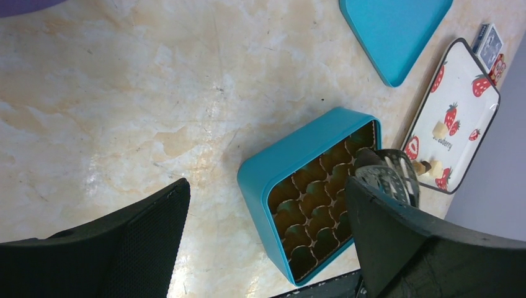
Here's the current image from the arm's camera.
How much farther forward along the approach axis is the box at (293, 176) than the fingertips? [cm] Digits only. 8.9
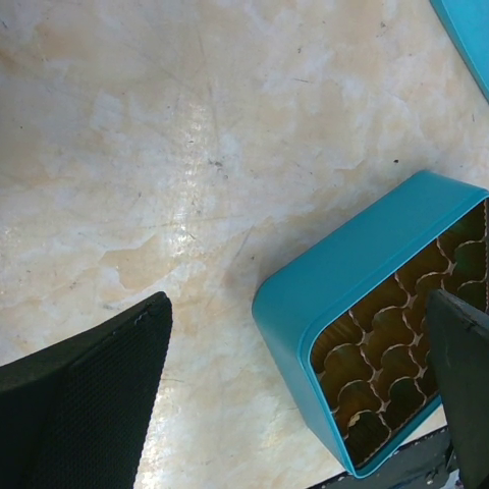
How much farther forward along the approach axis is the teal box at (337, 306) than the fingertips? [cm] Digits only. 5.5
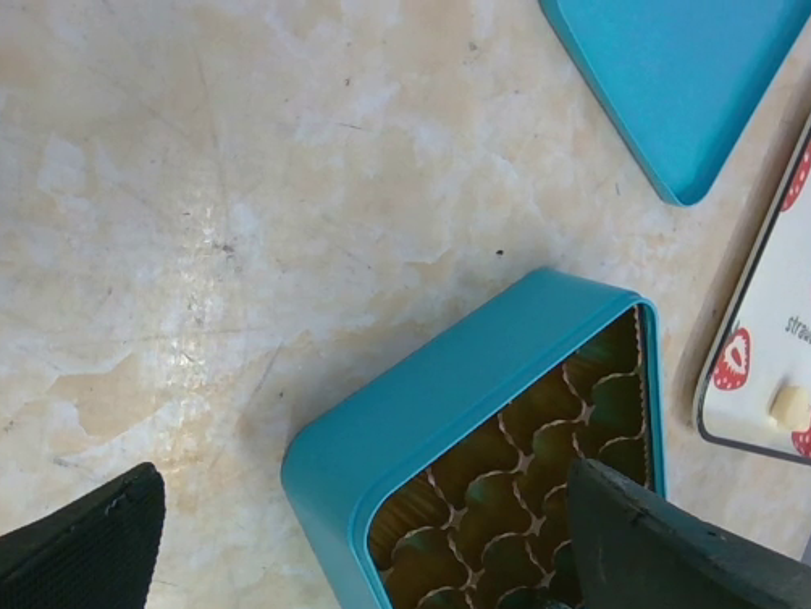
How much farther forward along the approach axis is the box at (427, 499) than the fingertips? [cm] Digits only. 7.6
